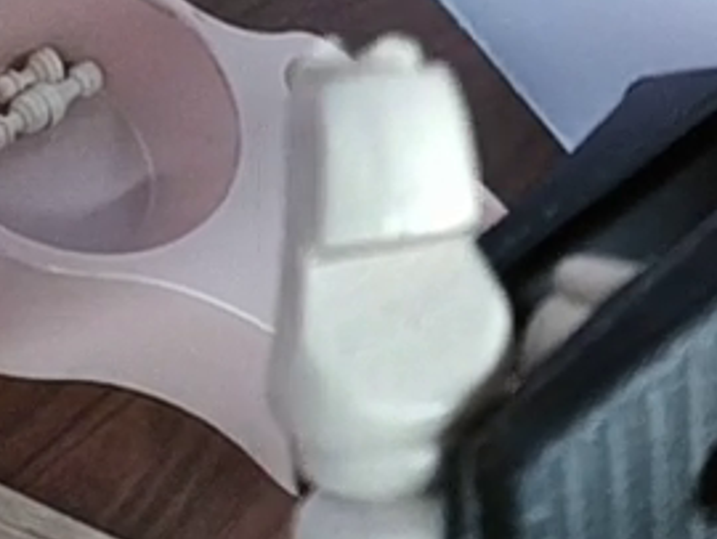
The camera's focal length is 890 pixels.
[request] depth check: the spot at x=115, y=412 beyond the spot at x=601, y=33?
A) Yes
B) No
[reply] B
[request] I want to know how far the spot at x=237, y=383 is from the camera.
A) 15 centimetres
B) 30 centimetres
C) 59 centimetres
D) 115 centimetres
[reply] B
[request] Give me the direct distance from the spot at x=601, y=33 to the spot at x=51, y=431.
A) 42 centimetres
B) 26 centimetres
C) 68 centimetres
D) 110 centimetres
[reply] A
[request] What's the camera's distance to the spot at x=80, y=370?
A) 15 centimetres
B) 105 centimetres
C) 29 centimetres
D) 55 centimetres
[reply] C
